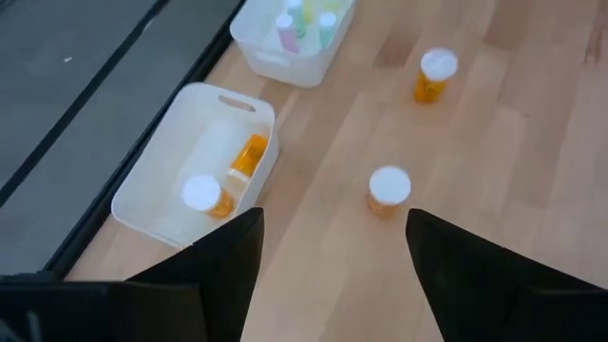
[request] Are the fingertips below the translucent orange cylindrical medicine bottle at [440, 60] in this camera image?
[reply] Yes
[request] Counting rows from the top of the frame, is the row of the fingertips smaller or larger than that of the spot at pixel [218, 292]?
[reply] Smaller
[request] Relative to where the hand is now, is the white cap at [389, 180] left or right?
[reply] Right
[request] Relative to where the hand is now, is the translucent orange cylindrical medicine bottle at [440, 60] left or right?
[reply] Right
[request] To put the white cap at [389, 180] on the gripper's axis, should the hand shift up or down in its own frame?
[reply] Down
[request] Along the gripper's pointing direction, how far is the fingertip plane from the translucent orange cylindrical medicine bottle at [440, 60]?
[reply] 32.9 cm
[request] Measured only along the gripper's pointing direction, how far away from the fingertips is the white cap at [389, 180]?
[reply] 22.5 cm
